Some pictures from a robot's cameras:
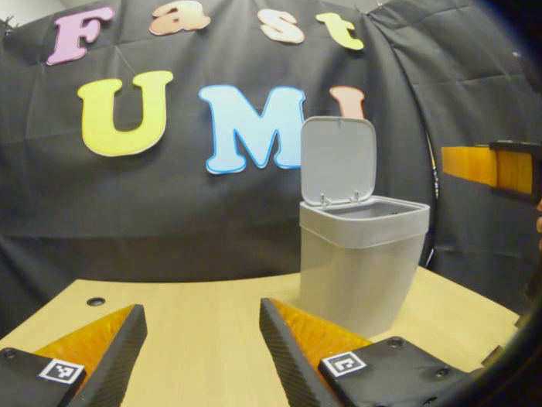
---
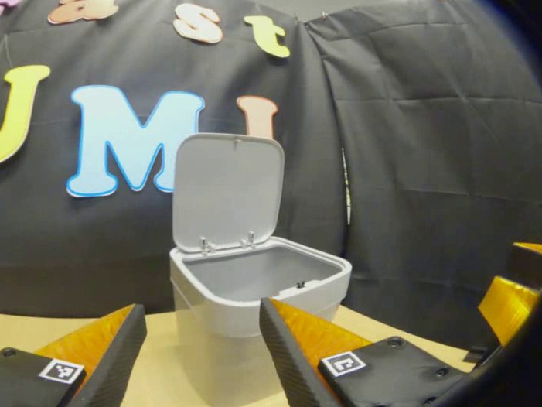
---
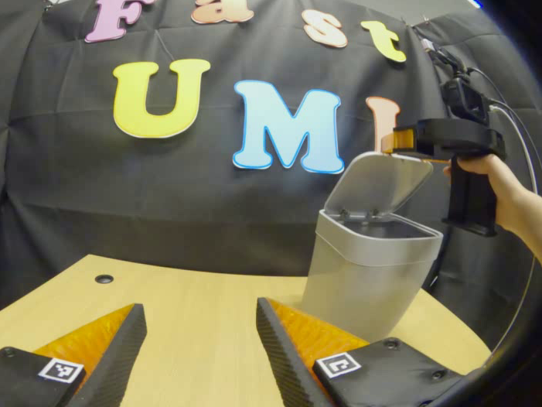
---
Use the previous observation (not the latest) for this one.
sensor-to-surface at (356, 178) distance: 0.930m.
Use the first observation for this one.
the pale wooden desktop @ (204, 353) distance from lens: 0.403m.
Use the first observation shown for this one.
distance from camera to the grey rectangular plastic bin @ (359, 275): 0.388m.
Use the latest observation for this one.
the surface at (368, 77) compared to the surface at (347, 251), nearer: The surface at (347, 251).
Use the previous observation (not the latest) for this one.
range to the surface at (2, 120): 0.281m.
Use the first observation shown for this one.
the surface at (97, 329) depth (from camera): 0.087m.
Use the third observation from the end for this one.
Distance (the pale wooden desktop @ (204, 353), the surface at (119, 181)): 0.598m.
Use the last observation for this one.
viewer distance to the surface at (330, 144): 0.768m.
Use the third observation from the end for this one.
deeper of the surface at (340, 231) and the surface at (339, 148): The surface at (339, 148).
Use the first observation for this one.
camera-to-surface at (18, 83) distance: 0.461m.
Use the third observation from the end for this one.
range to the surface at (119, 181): 0.646m.
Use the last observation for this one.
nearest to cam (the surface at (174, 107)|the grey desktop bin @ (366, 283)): The grey desktop bin @ (366, 283).
